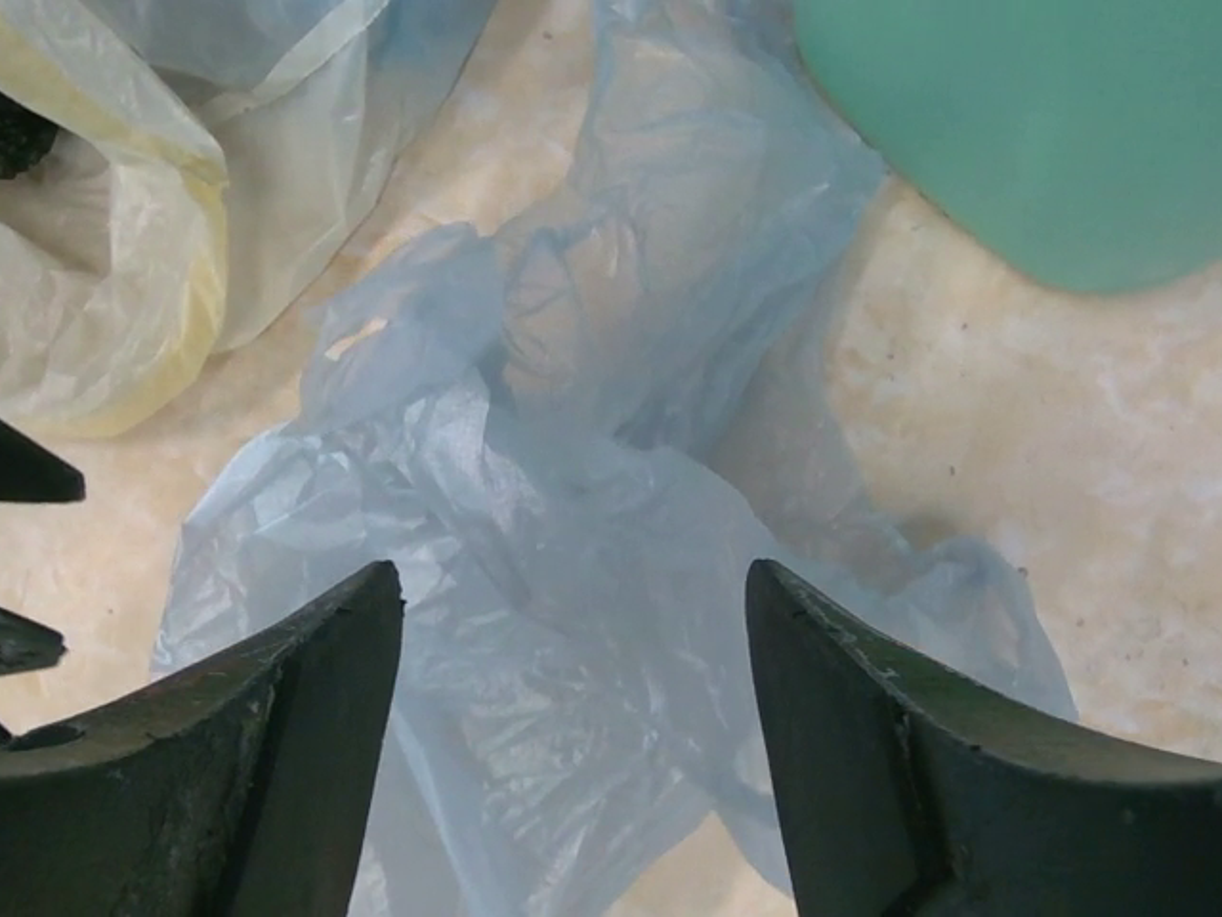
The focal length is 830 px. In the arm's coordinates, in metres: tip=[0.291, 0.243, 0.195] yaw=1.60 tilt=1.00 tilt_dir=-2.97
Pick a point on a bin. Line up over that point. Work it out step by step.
Bin: at (1121, 115)
Where the gripper would land: (673, 567)
Offset right in the image ≈ 0.113 m
Offset up in the image ≈ 0.101 m
Image right, in the arm's axes = (cos(yaw), sin(yaw)) = (cos(1.60), sin(1.60)) = (-0.029, 1.000)
Image up, in the arm's axes = (-sin(yaw), cos(yaw)) = (-1.000, -0.029)
Move = offset right · image right + offset up · image up = 0.113 · (-0.029, 1.000) + 0.101 · (-1.000, -0.029) = (-0.104, 0.110) m
New position = tip + move = (0.291, 0.243) + (-0.104, 0.110) = (0.187, 0.353) m
Distance to move = √((-0.104)² + 0.110²) = 0.151 m
Lined up already (within 0.02 m)? 0.151 ≥ 0.02, so no
